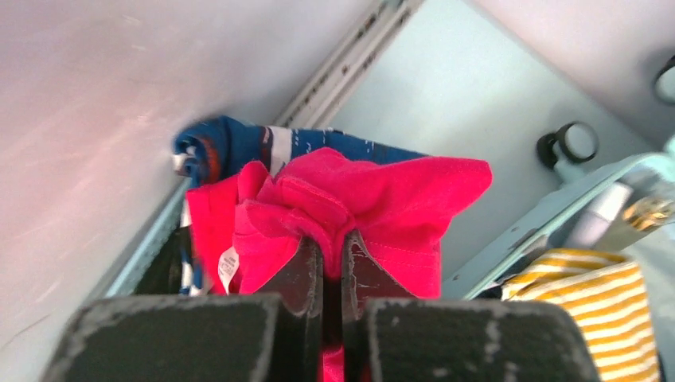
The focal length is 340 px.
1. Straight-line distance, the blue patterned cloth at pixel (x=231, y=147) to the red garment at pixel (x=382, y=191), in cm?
20.8
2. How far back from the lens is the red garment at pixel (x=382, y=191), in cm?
13.4
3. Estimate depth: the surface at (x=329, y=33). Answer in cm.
43.7
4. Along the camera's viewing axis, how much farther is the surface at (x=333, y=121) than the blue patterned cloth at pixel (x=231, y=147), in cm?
15.3
